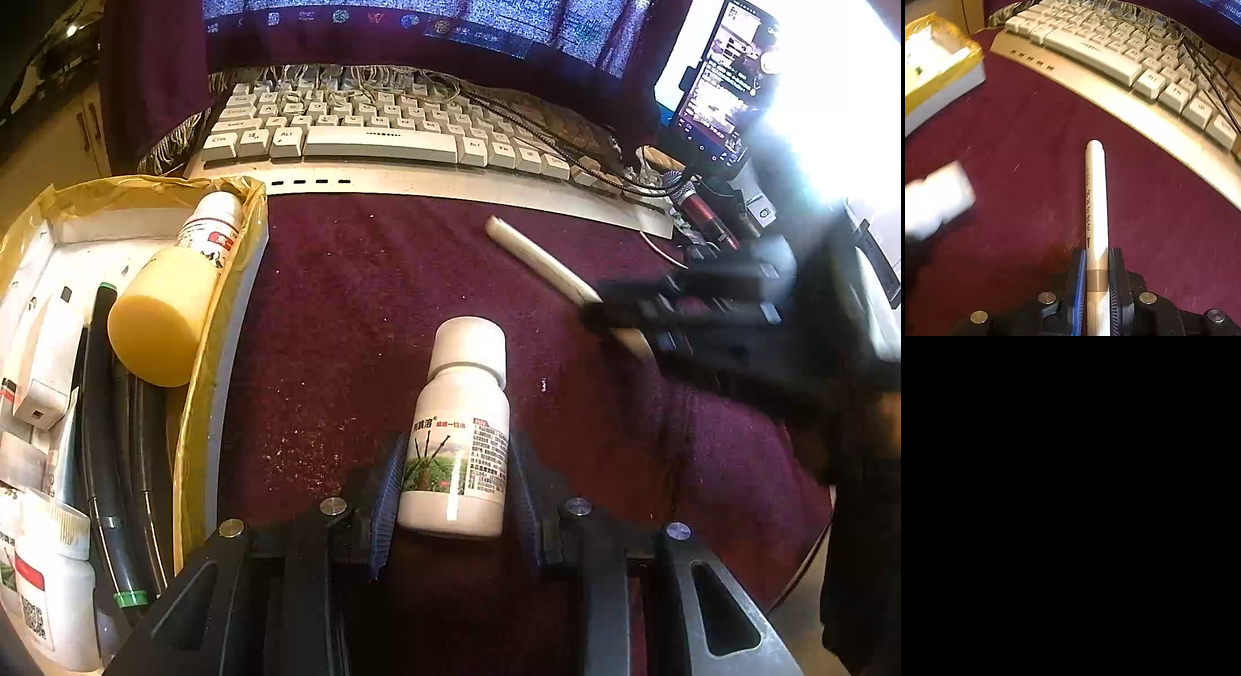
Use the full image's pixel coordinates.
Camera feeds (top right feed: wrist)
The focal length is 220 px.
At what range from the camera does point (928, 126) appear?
6.71 inches

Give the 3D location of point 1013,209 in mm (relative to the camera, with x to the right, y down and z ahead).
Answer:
(-37, 25, 134)

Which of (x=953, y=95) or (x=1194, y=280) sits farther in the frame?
(x=953, y=95)

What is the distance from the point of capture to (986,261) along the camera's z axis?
0.117 m

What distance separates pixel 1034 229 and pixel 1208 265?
0.115 metres

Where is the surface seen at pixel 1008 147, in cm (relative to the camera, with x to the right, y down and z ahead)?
(-4.7, -1.6, 15.8)

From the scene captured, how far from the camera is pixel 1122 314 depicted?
63 millimetres

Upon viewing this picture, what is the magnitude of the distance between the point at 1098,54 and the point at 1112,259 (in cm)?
17.1

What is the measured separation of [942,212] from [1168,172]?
150mm

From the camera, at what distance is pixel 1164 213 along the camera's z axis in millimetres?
135

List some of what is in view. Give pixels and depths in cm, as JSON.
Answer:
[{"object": "pen", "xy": [1095, 213], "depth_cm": 12.6}]

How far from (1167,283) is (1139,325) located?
0.063 m

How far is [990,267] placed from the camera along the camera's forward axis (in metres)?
0.115

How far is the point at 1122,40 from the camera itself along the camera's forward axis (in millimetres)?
195

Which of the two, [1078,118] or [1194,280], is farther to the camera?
[1078,118]

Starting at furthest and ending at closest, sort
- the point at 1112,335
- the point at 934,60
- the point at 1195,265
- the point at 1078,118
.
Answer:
the point at 934,60, the point at 1078,118, the point at 1195,265, the point at 1112,335

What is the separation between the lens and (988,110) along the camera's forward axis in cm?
17.8

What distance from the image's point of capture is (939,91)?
16.4 cm
